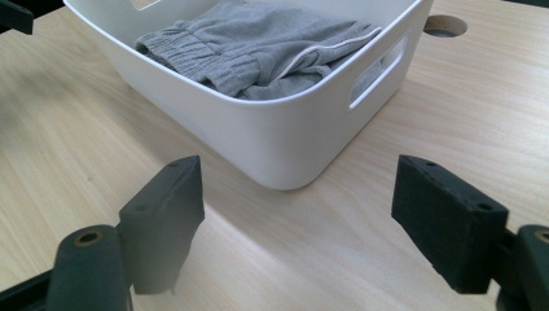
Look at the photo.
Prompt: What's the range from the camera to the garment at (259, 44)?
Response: 24.3cm.

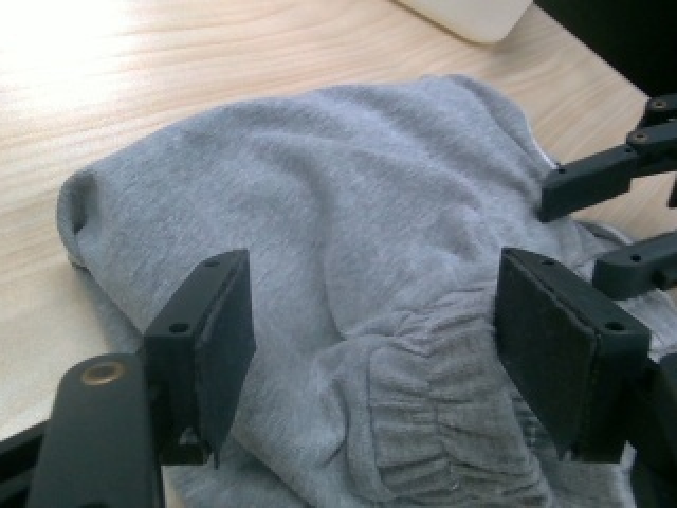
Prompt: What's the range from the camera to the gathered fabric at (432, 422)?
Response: 10.5cm.

